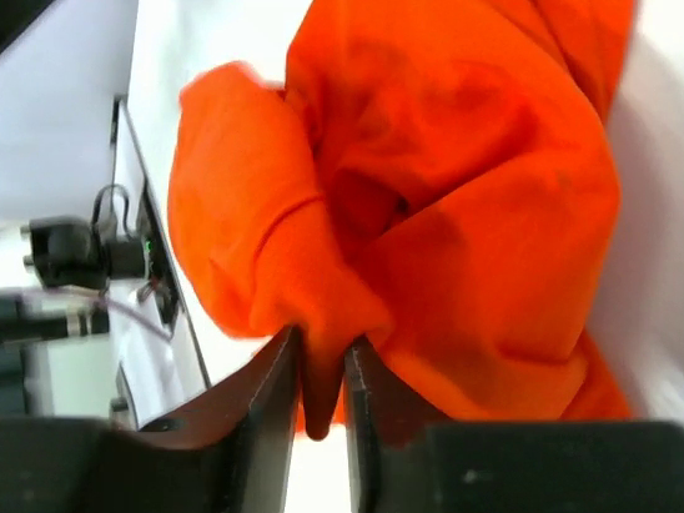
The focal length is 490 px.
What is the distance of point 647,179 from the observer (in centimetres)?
15.3

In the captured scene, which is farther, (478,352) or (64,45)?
(64,45)

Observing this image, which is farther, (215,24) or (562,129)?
(215,24)

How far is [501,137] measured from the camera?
18.2 centimetres

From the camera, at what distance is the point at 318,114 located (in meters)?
0.218

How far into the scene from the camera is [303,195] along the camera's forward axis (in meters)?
0.158

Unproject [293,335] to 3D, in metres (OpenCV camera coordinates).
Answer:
(-0.013, 0.021, 0.131)

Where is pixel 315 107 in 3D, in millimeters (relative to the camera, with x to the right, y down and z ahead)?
(-12, -65, 218)

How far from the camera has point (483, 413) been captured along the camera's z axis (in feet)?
0.506

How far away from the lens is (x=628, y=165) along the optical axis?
0.158 m

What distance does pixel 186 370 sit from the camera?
607 millimetres

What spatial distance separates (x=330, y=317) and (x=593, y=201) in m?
0.096

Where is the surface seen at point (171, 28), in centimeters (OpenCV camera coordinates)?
(-19.2, -25.7, 55.8)

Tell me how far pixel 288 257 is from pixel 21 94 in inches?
32.35

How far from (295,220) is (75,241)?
1.830ft

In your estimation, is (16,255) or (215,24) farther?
(16,255)

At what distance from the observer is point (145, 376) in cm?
83.5

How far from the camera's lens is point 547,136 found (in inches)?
6.78

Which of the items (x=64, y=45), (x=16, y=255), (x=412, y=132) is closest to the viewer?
(x=412, y=132)

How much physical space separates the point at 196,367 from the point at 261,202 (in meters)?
0.456

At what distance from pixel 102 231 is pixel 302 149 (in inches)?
23.20

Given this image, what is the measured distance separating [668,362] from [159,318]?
678mm

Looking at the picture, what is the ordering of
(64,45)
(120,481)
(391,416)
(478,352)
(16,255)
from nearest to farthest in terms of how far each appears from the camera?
(120,481) → (391,416) → (478,352) → (16,255) → (64,45)
